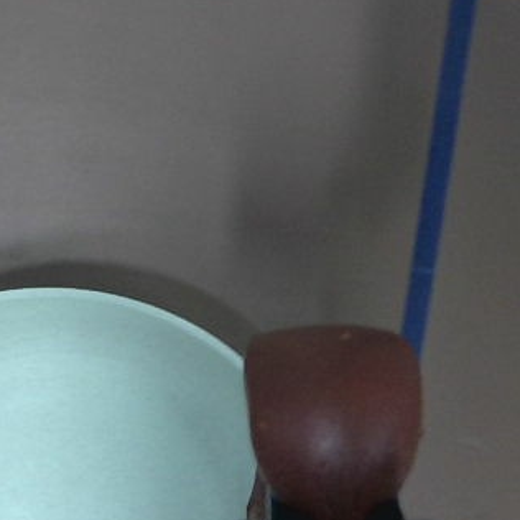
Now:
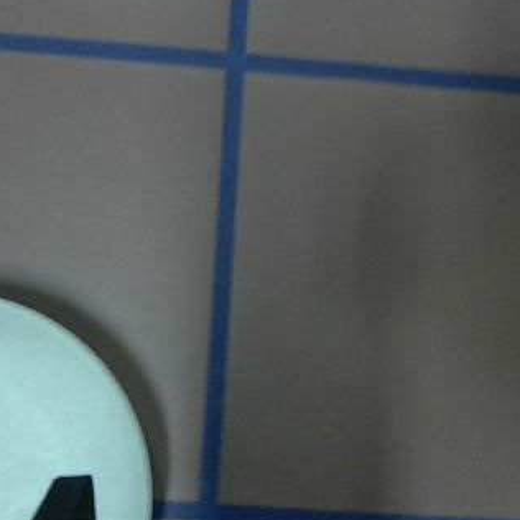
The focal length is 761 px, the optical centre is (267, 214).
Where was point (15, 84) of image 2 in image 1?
out of view
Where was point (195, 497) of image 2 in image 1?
out of view
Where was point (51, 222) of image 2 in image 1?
[202, 189]
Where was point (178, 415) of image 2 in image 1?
hidden
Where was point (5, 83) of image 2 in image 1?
out of view
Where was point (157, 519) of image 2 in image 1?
out of view
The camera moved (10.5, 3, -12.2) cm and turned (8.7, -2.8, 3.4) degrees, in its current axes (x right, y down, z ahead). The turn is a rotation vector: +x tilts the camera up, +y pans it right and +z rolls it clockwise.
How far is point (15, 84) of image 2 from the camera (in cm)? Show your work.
Same point in image 1: out of view, so can't triangulate
Estimated depth ≈ 40.5 cm
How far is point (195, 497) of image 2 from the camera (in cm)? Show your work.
Same point in image 1: out of view, so can't triangulate
Estimated depth ≈ 39.9 cm
